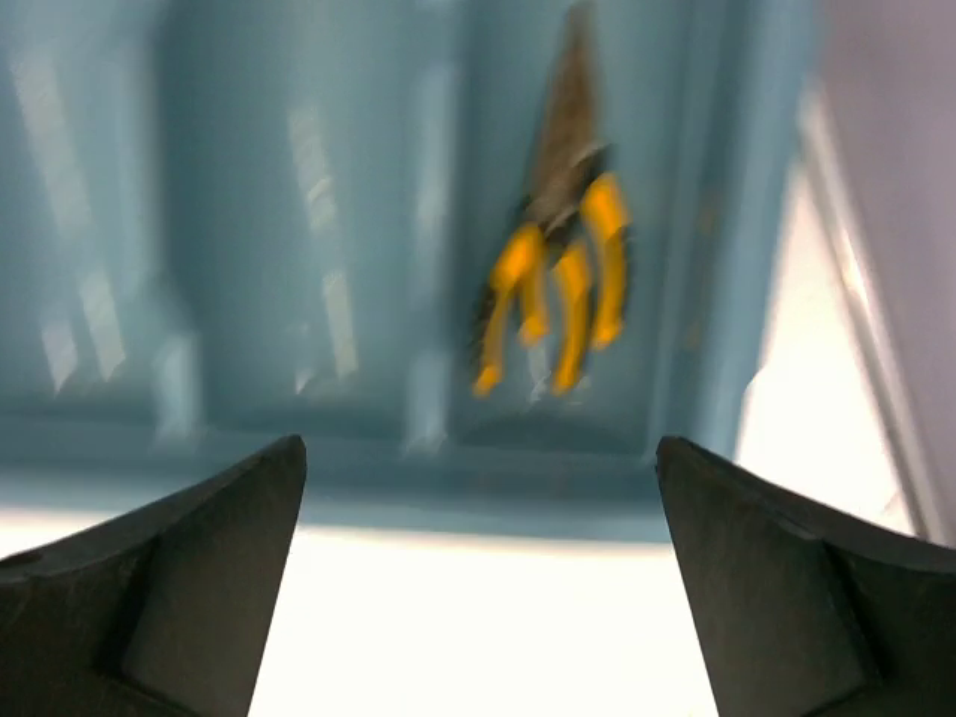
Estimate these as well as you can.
[request] How far does the arm still need to advance before the fingertips are even with the yellow-handled pliers in cm?
[reply] About 17.7 cm.
[request] Which way must you shift to be aligned with the yellow-handled pliers: left or right?
[reply] Right.
